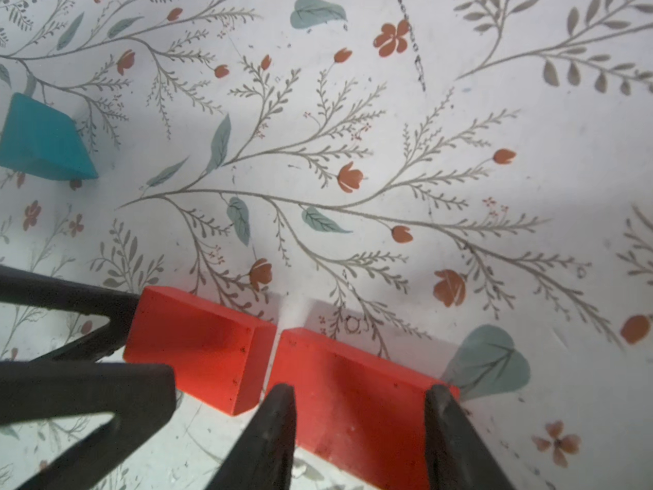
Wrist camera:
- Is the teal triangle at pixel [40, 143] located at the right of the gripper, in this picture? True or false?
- False.
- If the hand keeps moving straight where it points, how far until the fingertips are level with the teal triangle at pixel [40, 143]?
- 0.114 meters.
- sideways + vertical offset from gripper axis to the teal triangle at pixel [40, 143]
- 0.170 meters left, 0.036 meters up.
